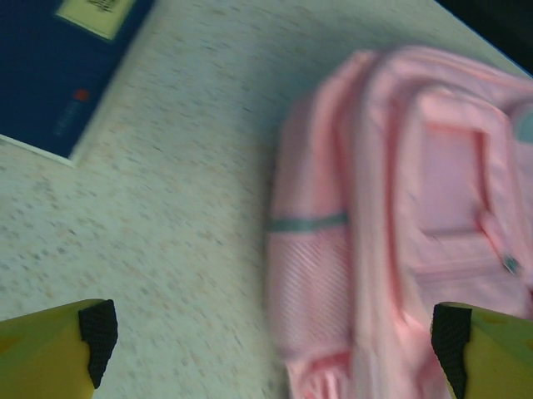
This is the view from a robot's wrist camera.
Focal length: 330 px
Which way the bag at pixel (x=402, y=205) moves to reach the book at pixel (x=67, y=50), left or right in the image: left.
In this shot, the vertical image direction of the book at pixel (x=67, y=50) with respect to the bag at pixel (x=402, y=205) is up.
